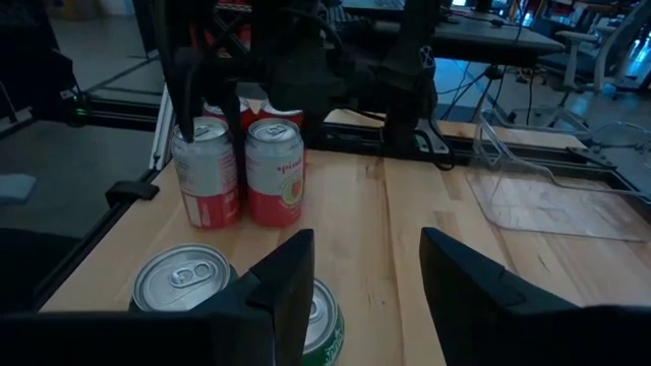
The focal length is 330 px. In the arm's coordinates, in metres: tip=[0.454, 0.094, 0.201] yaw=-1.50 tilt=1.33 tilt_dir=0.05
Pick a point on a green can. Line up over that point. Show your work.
Green can: pixel (327, 328)
Going straight down, the gripper lands: below the picture
Error right in the picture ~ -0.005 m
Error up in the picture ~ 0.025 m
Picture right, in the arm's axes = (cos(yaw), sin(yaw)) = (cos(-1.50), sin(-1.50)) = (0.071, -0.997)
Picture up, in the arm's axes = (-sin(yaw), cos(yaw)) = (0.997, 0.071)
Move = error right * picture right + error up * picture up = -0.005 * (0.071, -0.997) + 0.025 * (0.997, 0.071) = (0.025, 0.007) m
Goal = tip + move = (0.454, 0.094) + (0.025, 0.007) = (0.479, 0.101) m
Length of the move = sqrt(0.025**2 + 0.007**2) = 0.026 m
Already lined up (within 0.02 m)? 0.026 >= 0.02, so no
